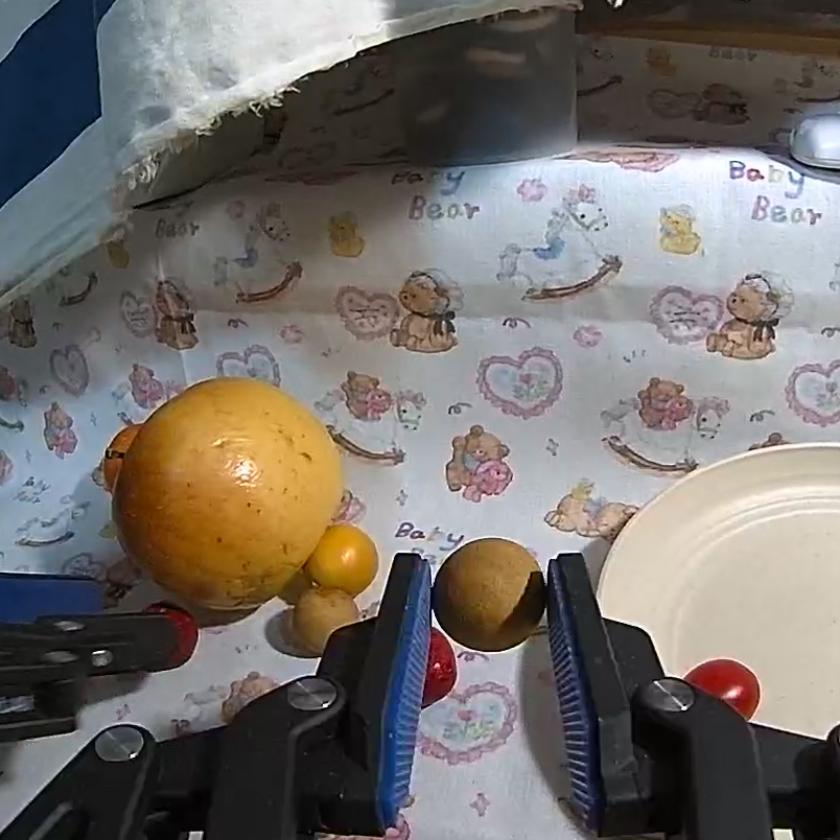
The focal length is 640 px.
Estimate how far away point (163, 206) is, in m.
0.28
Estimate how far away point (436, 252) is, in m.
0.25
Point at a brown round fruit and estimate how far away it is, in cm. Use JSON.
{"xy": [488, 593], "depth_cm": 11.9}
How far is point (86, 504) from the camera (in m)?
0.31
